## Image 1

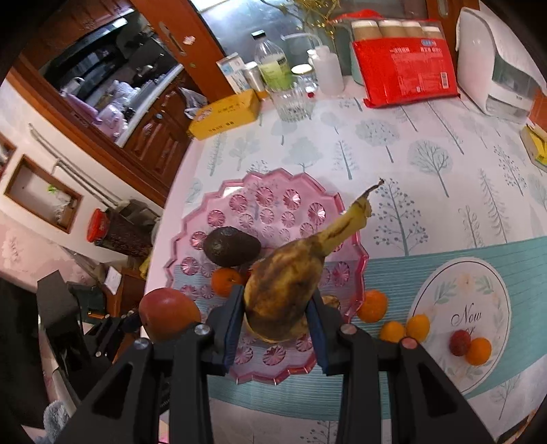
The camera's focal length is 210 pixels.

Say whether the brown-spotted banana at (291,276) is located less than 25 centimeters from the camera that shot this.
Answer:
Yes.
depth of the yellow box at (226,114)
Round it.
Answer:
44 centimeters.
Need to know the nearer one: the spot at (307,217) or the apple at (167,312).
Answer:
The apple at (167,312) is closest.
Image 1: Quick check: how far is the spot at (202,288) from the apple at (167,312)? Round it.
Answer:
Just about 13 centimeters.
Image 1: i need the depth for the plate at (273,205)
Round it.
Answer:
It's 30 centimeters away.
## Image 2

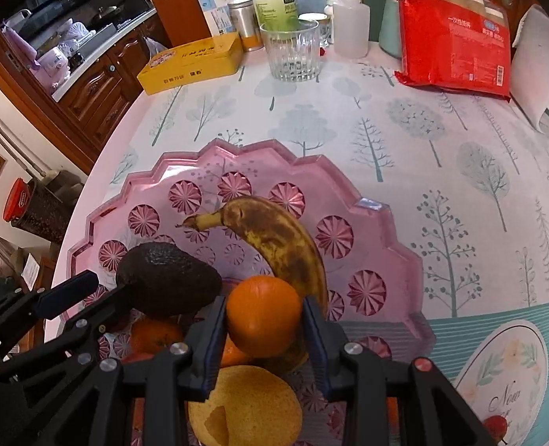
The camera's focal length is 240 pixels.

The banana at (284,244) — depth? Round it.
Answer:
I'd say 15 centimeters.
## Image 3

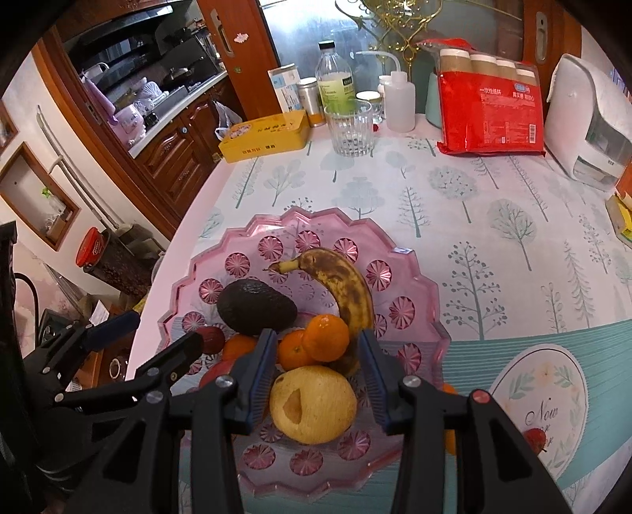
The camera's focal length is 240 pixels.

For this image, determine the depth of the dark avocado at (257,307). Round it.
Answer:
About 22 centimeters from the camera.
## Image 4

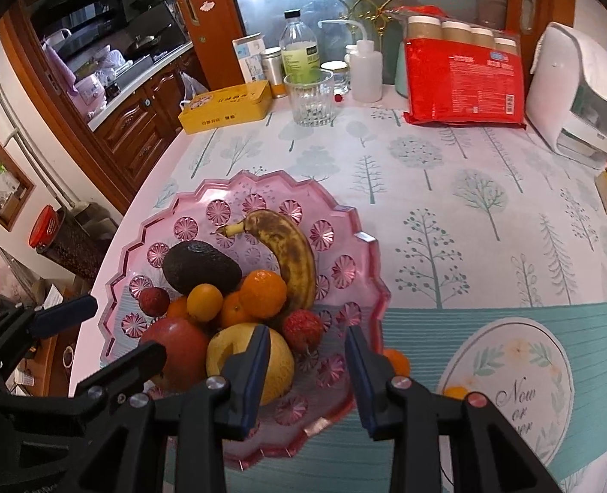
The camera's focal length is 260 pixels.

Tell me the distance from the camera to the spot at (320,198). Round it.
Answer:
It's about 24 centimeters away.
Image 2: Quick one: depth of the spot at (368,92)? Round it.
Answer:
Roughly 29 centimeters from the viewpoint.
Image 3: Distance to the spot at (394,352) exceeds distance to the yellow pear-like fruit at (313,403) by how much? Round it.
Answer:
I'd say 4 centimeters.
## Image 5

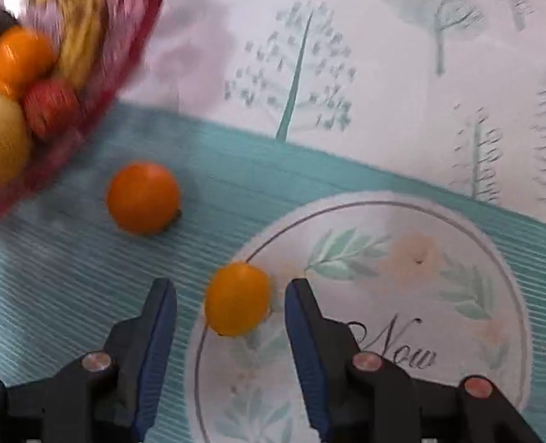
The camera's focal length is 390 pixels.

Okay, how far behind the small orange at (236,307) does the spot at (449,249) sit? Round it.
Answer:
About 3 centimeters further away.
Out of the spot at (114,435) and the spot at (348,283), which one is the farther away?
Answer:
That would be the spot at (348,283).
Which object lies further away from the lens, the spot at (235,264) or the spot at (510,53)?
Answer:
The spot at (510,53) lies farther out.
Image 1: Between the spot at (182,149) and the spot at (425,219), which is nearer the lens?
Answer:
The nearer one is the spot at (425,219).
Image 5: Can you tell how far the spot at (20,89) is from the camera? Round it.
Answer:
18 centimeters or so.
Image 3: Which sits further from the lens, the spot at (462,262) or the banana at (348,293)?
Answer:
It's the spot at (462,262).
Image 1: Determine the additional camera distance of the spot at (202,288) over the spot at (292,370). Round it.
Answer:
12 centimeters more distance.
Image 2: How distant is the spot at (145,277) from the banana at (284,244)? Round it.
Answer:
10 centimeters
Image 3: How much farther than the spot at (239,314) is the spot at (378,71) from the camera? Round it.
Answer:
Estimated 17 centimeters.
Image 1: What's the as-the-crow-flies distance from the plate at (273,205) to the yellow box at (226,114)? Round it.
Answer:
approx 31 centimeters
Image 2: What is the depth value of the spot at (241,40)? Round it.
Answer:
Looks like 36 centimeters.
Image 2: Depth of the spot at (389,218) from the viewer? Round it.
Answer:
Estimated at 13 centimeters.
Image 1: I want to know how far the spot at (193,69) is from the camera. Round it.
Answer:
46 centimeters or so.
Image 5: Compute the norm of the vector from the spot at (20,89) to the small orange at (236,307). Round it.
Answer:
About 18 centimeters.
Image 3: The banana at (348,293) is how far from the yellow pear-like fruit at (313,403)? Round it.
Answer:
I get 10 centimeters.
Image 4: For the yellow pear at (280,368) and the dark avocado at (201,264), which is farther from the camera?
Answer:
The dark avocado sits farther back.
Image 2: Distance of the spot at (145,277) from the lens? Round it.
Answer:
Approximately 15 centimeters.
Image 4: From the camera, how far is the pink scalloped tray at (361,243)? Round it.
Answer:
21 centimeters, roughly.
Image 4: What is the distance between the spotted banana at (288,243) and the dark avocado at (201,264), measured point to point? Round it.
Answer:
It comes to 9 centimeters.
